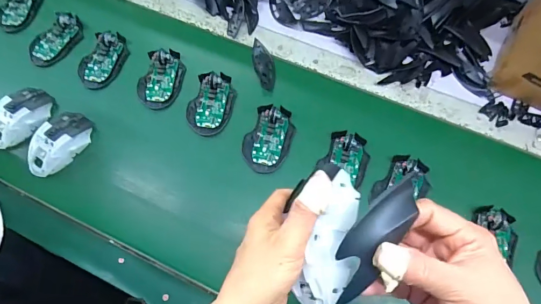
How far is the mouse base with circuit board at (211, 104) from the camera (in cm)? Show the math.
Endpoints: (222, 72), (199, 135)
Physical size ≈ 11.3 cm
Size in the image = √((222 - 199)² + (135 - 72)²) = 67 px
Focal length ≈ 370 px
Depth = focal length × physical size / size in the image = 370 × 11.3 / 67 = 62.4 cm
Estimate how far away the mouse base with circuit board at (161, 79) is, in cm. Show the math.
Endpoints: (172, 49), (151, 109)
Physical size ≈ 11.2 cm
Size in the image = √((172 - 151)² + (109 - 49)²) = 64 px
Depth = focal length × physical size / size in the image = 370 × 11.2 / 64 = 64.8 cm
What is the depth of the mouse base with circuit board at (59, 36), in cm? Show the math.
Endpoints: (77, 15), (35, 65)
Physical size ≈ 12.1 cm
Size in the image = √((77 - 35)² + (65 - 15)²) = 65 px
Depth = focal length × physical size / size in the image = 370 × 12.1 / 65 = 68.9 cm
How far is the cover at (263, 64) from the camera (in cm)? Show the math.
Endpoints: (256, 37), (271, 91)
Physical size ≈ 10.0 cm
Size in the image = √((271 - 256)² + (91 - 37)²) = 56 px
Depth = focal length × physical size / size in the image = 370 × 10.0 / 56 = 66.1 cm
